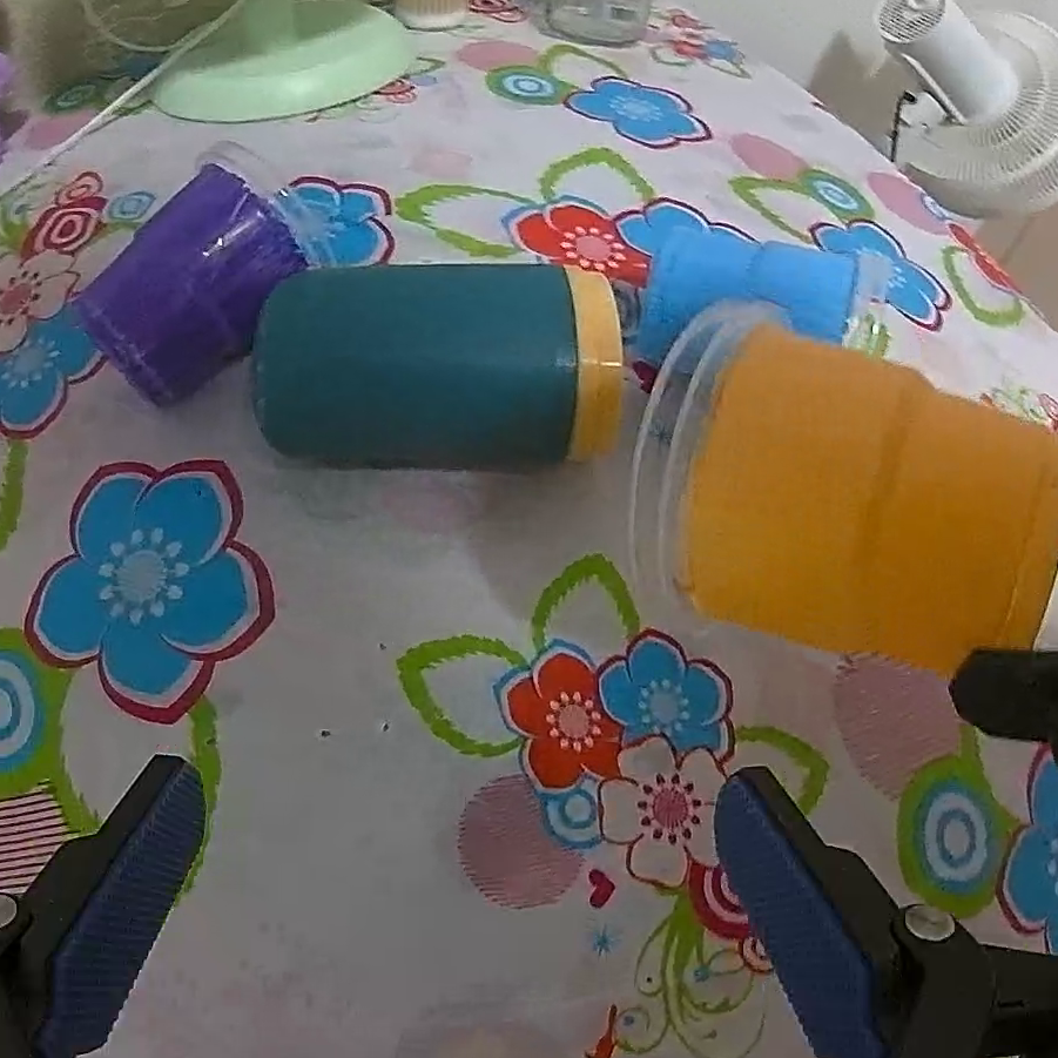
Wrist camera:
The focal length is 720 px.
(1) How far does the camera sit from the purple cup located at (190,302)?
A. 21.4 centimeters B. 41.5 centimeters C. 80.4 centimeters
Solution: A.
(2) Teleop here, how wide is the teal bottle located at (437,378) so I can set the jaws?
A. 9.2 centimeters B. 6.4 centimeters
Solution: B.
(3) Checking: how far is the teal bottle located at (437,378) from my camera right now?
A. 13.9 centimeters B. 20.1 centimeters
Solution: B.
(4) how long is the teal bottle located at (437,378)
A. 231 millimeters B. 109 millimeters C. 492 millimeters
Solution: B.
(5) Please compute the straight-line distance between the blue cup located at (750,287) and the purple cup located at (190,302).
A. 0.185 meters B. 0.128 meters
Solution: A.
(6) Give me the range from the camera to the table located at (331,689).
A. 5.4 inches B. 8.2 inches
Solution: B.
